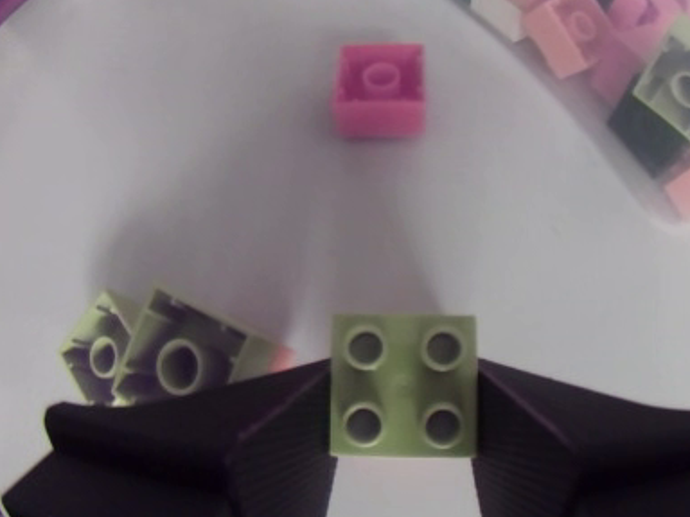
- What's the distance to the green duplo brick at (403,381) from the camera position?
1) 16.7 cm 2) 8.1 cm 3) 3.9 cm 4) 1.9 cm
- 2
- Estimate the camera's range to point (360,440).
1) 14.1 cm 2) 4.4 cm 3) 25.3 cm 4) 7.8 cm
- 4
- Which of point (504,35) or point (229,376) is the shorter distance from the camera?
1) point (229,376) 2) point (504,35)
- 1
